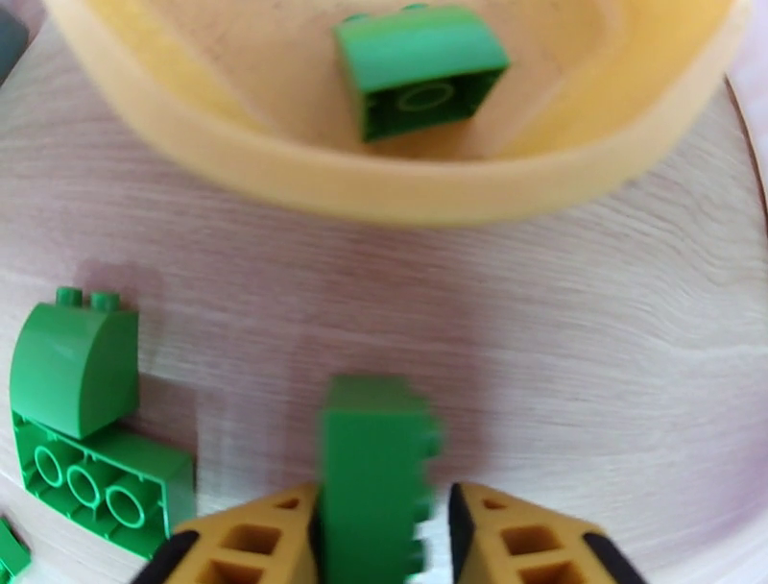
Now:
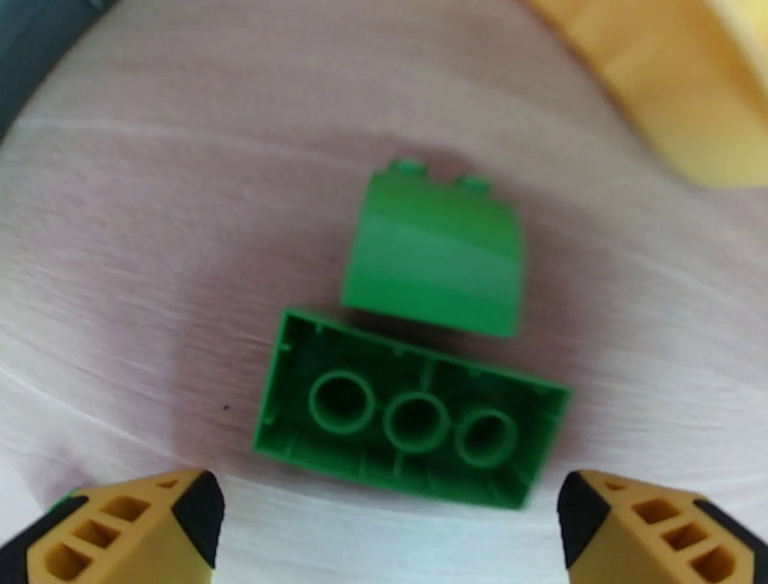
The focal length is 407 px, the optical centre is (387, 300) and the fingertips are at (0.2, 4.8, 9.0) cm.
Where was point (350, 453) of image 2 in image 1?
[72, 501]
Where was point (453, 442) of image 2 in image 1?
[107, 504]
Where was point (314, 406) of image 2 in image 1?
[38, 467]
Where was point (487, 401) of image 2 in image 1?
[123, 477]
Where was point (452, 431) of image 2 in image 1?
[104, 497]
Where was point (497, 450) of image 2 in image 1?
[138, 516]
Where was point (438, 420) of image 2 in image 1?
[94, 486]
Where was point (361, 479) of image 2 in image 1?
[74, 521]
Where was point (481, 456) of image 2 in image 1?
[129, 518]
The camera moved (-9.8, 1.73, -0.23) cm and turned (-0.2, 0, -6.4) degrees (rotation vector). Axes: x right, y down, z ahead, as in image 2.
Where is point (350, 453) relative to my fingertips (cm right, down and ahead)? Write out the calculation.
Match in image 1: (72, 501)
Lens distortion: too large to triangulate
Depth by eye ≈ 8.5 cm
Right of the camera ≈ -0.8 cm
Down from the camera ≈ 3.4 cm
Offset = (right, down, depth) − fingertips = (-0.8, 3.4, 8.5) − (0.2, 4.8, 9.0) = (-1.0, -1.4, -0.5) cm
If I closed now, would that point be between the fingertips? maybe
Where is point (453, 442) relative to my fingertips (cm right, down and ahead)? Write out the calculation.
Match in image 1: (107, 504)
Lens distortion: too large to triangulate
Depth by eye ≈ 8.9 cm
Right of the camera ≈ 1.5 cm
Down from the camera ≈ 3.3 cm
Offset = (right, down, depth) − fingertips = (1.5, 3.3, 8.9) − (0.2, 4.8, 9.0) = (1.3, -1.5, -0.1) cm
If I closed now, would that point be between the fingertips? maybe
